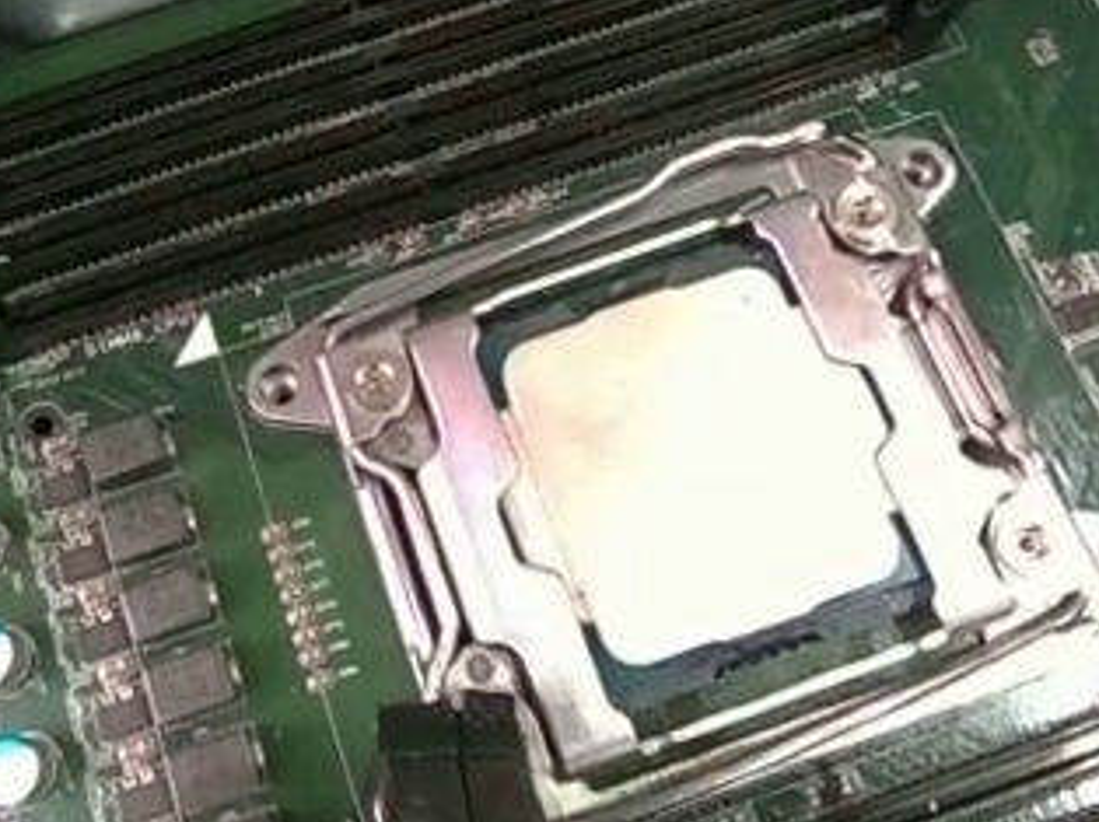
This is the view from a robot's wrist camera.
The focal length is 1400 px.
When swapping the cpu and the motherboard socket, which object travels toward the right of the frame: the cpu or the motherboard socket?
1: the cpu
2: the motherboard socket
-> 2
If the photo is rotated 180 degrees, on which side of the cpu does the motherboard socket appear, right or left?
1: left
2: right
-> 2
